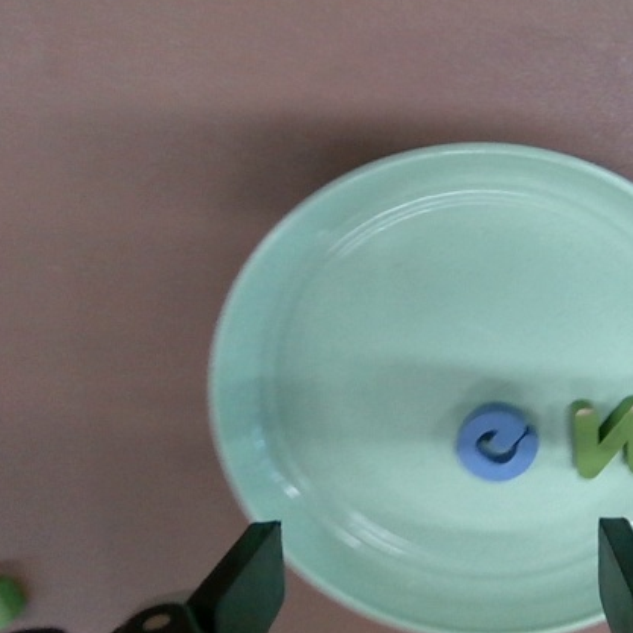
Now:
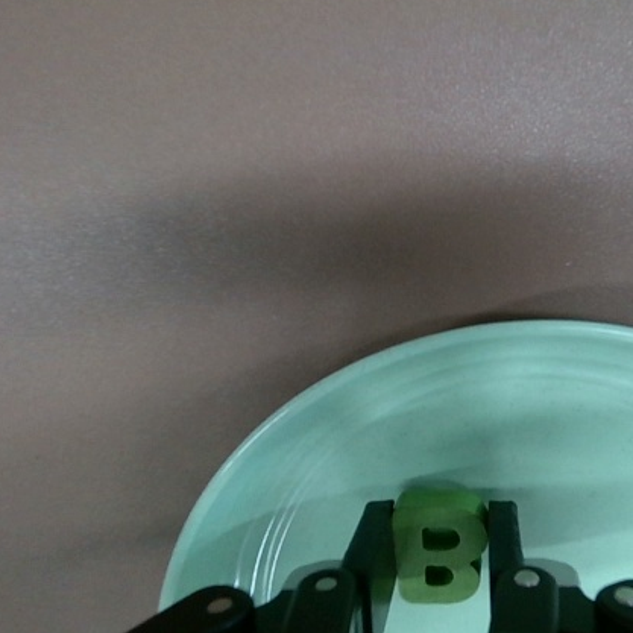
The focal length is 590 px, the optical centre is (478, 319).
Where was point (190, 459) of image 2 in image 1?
[267, 200]
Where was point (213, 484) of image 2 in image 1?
[295, 209]
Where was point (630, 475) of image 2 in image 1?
[588, 308]
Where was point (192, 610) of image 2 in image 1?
on the gripper
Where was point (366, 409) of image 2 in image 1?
[416, 195]
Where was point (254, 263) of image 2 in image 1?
[365, 61]
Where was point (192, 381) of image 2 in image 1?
[288, 139]
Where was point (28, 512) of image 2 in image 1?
[130, 205]
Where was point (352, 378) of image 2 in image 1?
[420, 160]
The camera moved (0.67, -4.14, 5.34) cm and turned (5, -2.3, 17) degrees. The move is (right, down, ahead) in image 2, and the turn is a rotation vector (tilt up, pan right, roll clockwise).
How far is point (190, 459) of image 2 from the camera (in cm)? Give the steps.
Same point in image 1: (267, 200)
Lens distortion: small
Without the rotation = (267, 200) rotated by (-5, 2.3, -17) degrees = (277, 315)
Shift in y = 315 - 459 = -144 px
Pixels from centre = 315 - 319 = -4 px
Depth = (focal length × move down - pixels from centre × move ahead) / shift = (590 × (-4.14) - (-4) × 5.34) / (-144) = (-2442.6 - (-21.36)) / (-144) = -2421.24 / (-144) = 16.8 cm
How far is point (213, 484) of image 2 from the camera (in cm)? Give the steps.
Same point in image 1: (295, 209)
Lens distortion: small
Without the rotation = (295, 209) rotated by (-5, 2.3, -17) degrees = (306, 315)
Shift in y = 315 - 484 = -169 px
Pixels from centre = 315 - 319 = -4 px
Depth = (focal length × move down - pixels from centre × move ahead) / shift = (590 × (-4.14) - (-4) × 5.34) / (-169) = (-2442.6 - (-21.36)) / (-169) = -2421.24 / (-169) = 14.3 cm
